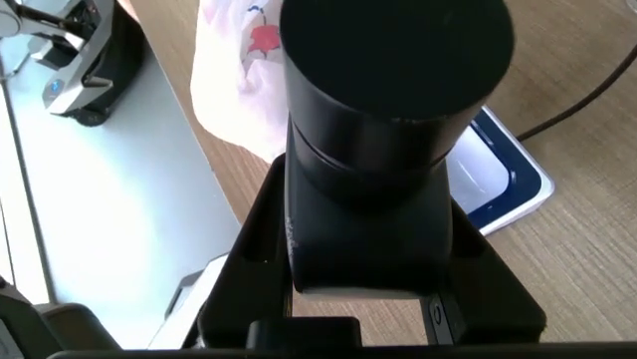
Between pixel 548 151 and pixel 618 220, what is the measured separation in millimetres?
65

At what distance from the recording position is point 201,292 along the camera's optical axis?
1.00 meters

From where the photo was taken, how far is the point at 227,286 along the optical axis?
7.6cm

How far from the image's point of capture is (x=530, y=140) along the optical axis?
0.26 metres

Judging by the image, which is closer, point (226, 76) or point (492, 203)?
point (492, 203)

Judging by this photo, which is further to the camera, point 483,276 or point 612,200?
point 612,200

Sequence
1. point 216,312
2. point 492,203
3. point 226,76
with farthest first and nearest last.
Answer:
point 226,76, point 492,203, point 216,312

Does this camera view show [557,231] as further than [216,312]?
Yes

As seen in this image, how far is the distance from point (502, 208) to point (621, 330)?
12.2cm

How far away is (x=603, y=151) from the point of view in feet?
0.77

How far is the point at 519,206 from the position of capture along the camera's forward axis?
0.20 metres

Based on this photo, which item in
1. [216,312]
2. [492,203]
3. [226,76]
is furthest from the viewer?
[226,76]

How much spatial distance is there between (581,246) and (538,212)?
0.03 m

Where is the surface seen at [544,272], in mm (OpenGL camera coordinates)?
(171, -72, -240)

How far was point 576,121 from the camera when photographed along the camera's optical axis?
245 millimetres

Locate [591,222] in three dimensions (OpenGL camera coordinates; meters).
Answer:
(0.199, -0.034, -0.231)

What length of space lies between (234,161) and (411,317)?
9.80 inches

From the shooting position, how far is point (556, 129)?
0.25m

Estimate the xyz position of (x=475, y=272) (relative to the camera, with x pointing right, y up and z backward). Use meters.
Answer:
(0.039, -0.024, -0.079)

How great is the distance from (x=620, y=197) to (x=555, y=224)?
0.140 ft

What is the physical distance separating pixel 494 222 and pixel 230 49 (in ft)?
0.85

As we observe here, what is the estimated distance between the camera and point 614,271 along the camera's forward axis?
0.22 m

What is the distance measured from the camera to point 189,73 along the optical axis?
444 millimetres
